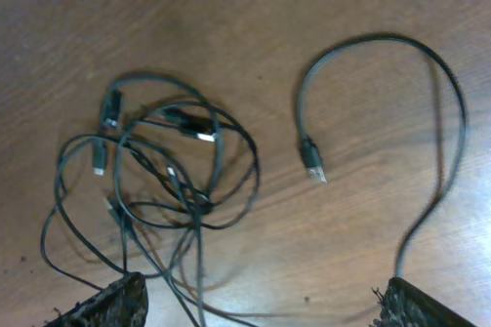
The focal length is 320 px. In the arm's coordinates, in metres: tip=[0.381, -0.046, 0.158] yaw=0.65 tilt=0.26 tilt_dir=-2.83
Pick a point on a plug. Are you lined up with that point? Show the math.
Plug: at (308, 151)
Spot straight below the gripper: (321, 151)
Offset right in the image ≈ -0.009 m
Offset up in the image ≈ 0.000 m
Image right, in the arm's axes = (cos(yaw), sin(yaw)) = (cos(0.65), sin(0.65)) = (0.796, 0.605)
Image up, in the arm's axes = (-sin(yaw), cos(yaw)) = (-0.605, 0.796)
Move = offset right · image right + offset up · image up = -0.009 · (0.796, 0.605) + 0.000 · (-0.605, 0.796) = (-0.007, -0.005) m
Goal = tip + move = (0.381, -0.046) + (-0.007, -0.005) = (0.374, -0.051) m
Distance to move = √((-0.007)² + (-0.005)²) = 0.009 m
Lined up (within 0.02 m)? 0.009 < 0.02, so yes
